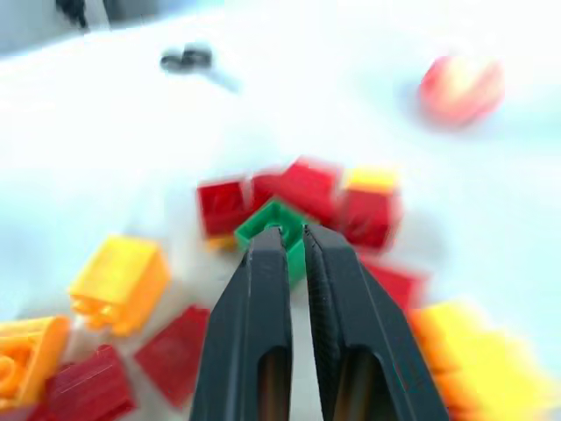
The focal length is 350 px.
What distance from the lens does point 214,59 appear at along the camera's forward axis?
0.456 m

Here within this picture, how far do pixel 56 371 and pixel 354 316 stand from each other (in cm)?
16.3

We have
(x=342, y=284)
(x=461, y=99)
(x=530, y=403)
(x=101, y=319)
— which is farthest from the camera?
(x=461, y=99)

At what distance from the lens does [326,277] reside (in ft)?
0.231

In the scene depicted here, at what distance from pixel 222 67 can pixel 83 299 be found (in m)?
0.349

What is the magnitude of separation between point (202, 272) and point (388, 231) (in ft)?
0.377

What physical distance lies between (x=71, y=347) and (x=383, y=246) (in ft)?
0.597

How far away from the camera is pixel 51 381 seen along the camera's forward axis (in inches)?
5.81

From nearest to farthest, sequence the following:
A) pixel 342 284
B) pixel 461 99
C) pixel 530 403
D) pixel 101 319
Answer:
pixel 342 284
pixel 530 403
pixel 101 319
pixel 461 99

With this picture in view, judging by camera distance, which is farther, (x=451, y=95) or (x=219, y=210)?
(x=451, y=95)

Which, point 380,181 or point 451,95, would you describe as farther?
point 451,95

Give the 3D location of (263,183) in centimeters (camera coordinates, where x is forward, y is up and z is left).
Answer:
(22.1, 1.7, 0.9)

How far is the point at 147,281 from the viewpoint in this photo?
0.186 meters

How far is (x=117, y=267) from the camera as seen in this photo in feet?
0.597

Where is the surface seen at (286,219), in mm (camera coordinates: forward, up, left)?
(199, -6, -5)

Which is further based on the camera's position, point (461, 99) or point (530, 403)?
point (461, 99)

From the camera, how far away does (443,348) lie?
14.9 centimetres

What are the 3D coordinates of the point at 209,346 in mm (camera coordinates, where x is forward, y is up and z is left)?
(60, -24, 12)

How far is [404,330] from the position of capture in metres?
0.062

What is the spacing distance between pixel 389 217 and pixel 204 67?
34.0 centimetres

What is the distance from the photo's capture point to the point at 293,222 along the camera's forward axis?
0.643ft

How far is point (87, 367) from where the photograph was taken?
15.2 cm
